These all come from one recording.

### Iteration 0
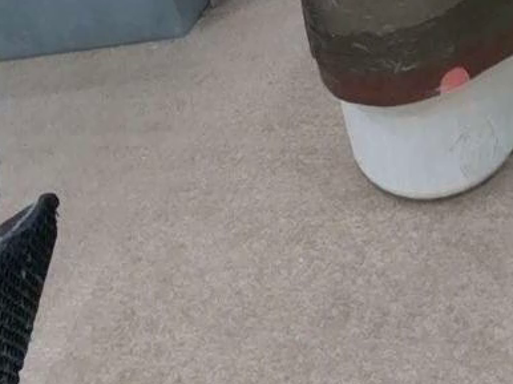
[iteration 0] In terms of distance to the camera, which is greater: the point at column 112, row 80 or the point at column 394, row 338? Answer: The point at column 112, row 80
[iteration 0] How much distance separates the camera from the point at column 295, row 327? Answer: 62.5 cm

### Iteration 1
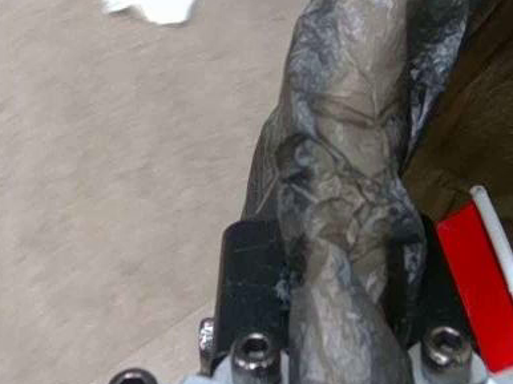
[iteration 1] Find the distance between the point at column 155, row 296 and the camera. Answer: 51.6 cm

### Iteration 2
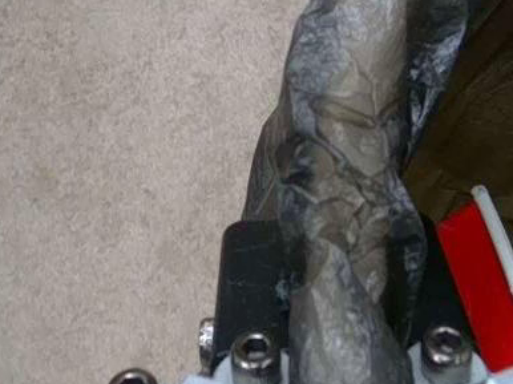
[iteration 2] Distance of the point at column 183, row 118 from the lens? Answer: 56.2 cm
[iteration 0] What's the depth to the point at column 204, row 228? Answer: 75.5 cm
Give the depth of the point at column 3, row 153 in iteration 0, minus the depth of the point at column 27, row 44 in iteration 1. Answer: 40.4 cm
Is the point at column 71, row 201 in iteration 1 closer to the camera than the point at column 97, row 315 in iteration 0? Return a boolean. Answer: True
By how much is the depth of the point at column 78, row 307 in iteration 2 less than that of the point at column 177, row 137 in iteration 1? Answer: 9.4 cm
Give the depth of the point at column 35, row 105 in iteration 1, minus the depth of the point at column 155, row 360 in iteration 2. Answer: 13.0 cm
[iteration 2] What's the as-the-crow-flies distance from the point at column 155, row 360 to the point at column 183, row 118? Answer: 16.6 cm
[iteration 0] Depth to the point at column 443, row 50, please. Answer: 58.5 cm
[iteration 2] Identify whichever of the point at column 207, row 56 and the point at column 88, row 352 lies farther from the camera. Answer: The point at column 207, row 56
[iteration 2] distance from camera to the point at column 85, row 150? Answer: 55.0 cm
